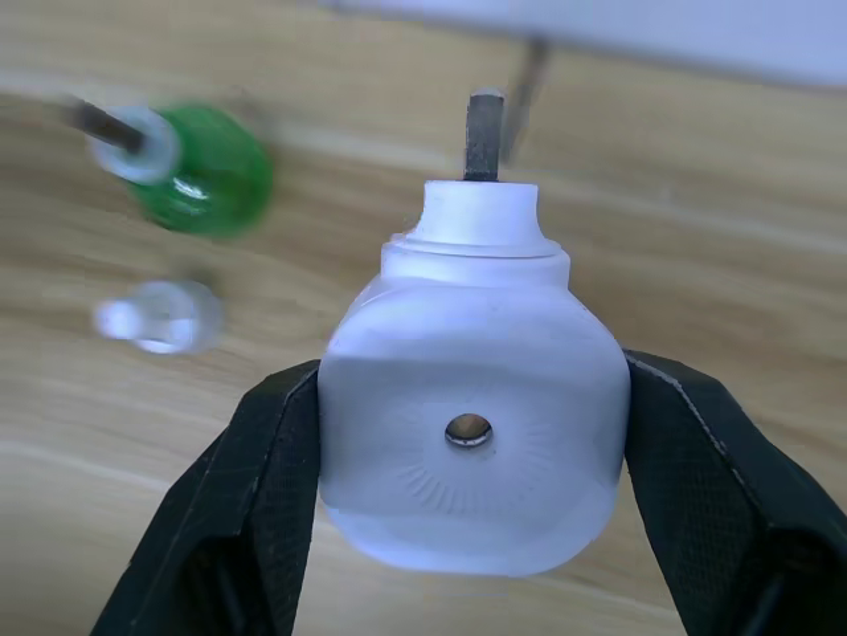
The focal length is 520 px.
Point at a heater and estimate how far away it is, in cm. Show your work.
Position in the image: (475, 435)
Opposite edges: (463, 573), (489, 90)
Span in the image = √((489 − 463)² + (573 − 90)²) = 484 px
Real span ≈ 9.0 cm
Distance = focal length × real span / span in the image = 520 × 9.0 / 484 = 9.7 cm
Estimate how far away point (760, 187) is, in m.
0.18
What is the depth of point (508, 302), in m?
0.09
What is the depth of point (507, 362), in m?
0.09
